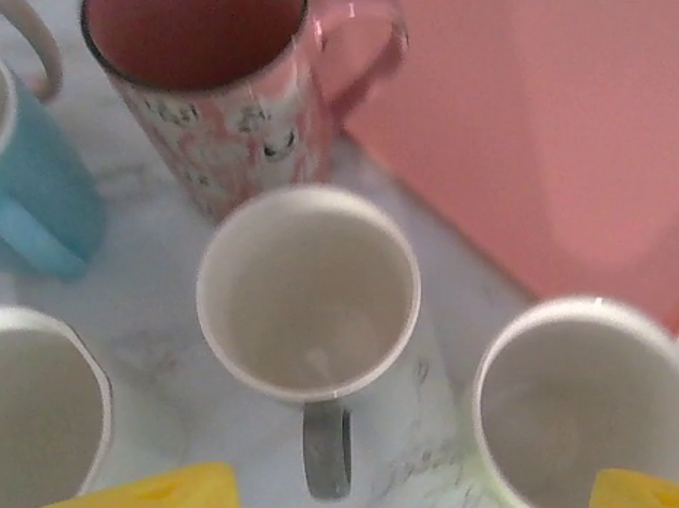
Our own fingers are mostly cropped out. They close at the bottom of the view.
What movement along the gripper's own three axes takes its tips to the pink tray at pixel <611, 128>? I need it in centimetres. Reply in plain English. -> Roughly 11.7 cm to the right, 0.3 cm up and 29.3 cm forward.
Does the end effector need a leftward or rightward shift to align with the white mug at pixel <51, 422>? Reply in plain English. -> Left, that's it.
How far off are the gripper fingertips from the pale green mug at pixel <585, 390>? I need it in centimetres. Reply in plain English. -> Around 19.2 cm to the pale green mug at pixel <585, 390>.
Report the distance the white mug at pixel <51, 422> lies ahead of the fingertips along the gripper's heading. I need it in centimetres. Reply in plain English. -> Close to 13.1 cm.
